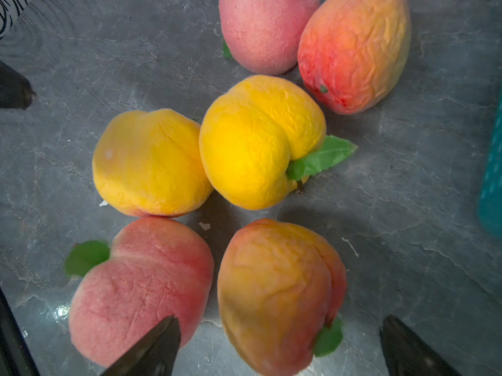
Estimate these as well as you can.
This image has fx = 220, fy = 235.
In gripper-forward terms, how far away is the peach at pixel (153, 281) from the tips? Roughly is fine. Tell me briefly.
Approx. 0.02 m.
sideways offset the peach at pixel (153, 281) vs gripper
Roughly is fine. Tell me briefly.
About 0.07 m left.
